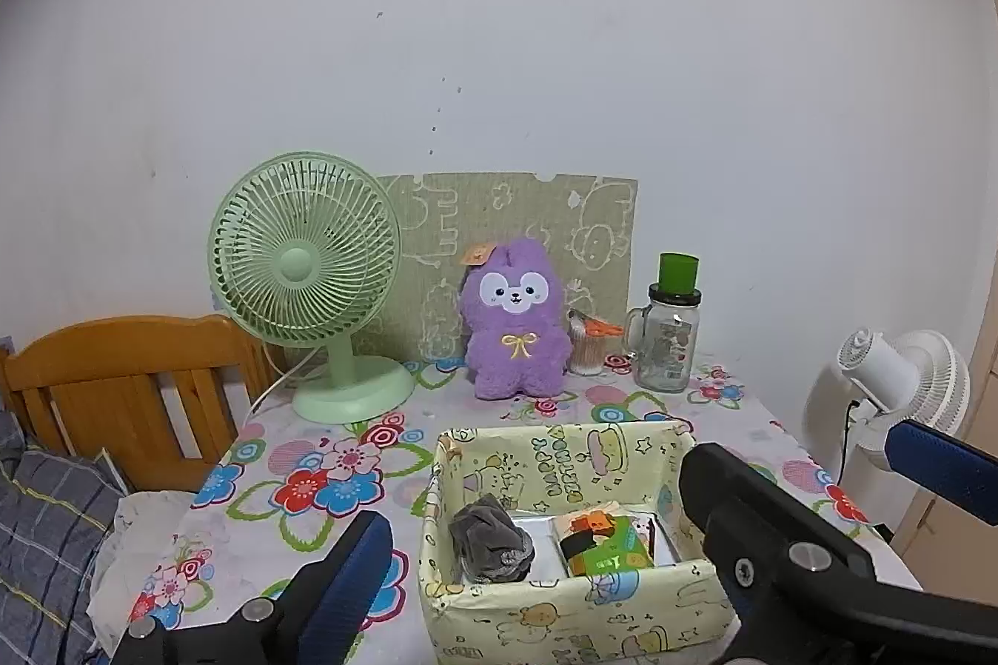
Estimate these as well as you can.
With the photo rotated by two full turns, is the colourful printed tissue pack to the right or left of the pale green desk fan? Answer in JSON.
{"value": "right"}
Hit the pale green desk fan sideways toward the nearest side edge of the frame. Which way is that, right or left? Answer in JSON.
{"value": "left"}
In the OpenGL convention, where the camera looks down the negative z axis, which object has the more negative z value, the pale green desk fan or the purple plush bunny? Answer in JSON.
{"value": "the purple plush bunny"}
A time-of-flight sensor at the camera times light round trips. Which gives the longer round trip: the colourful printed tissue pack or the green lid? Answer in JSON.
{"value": "the green lid"}
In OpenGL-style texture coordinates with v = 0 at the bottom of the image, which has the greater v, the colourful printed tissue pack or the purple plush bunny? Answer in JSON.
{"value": "the purple plush bunny"}
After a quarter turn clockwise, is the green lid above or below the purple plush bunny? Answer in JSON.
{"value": "below"}
